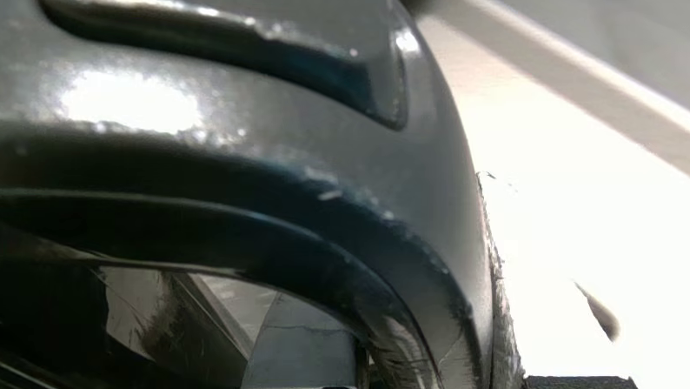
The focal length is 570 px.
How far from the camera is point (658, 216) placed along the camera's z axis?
0.453m

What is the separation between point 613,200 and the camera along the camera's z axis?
465 millimetres

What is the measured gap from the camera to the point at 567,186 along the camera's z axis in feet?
1.562

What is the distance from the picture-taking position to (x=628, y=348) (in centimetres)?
37.4

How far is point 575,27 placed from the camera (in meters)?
0.468

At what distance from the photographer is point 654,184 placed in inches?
18.30

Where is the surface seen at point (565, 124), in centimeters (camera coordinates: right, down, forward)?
(19.8, -6.3, 50.4)

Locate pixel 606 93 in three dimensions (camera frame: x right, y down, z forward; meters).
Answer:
(0.222, -0.085, 0.475)

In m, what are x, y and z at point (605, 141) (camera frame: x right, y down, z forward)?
(0.227, -0.046, 0.486)

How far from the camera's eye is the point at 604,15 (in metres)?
0.443

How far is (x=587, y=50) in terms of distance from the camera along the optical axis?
47.0 centimetres

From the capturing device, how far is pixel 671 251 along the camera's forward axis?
429 millimetres
